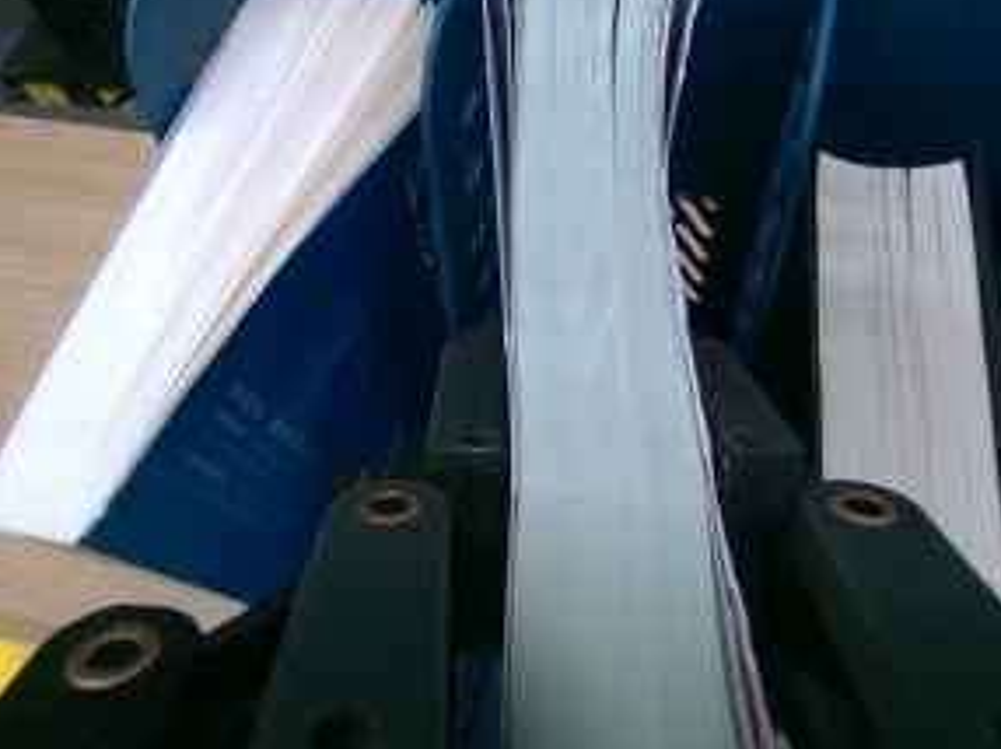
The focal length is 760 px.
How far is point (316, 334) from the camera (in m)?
0.213
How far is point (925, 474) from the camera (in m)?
0.173
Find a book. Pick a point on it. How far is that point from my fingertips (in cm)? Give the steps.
Where the fingertips would meet: at (572, 379), depth ≈ 11.2 cm
Book: at (239, 376), depth ≈ 18.6 cm
Ahead = object depth − fingertip depth = 18.6 − 11.2 = 7.4 cm
Right of the fingertips ≈ -7.6 cm
Down from the fingertips ≈ 0.4 cm
Distance = √(ahead² + right² + down²) = √(7.4² + (-7.6)² + 0.4²) = 10.6 cm
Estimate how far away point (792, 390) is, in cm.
20.5
